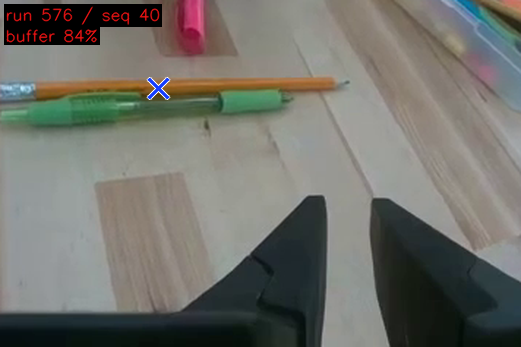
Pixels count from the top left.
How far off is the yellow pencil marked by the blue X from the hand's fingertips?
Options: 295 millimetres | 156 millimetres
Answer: 156 millimetres
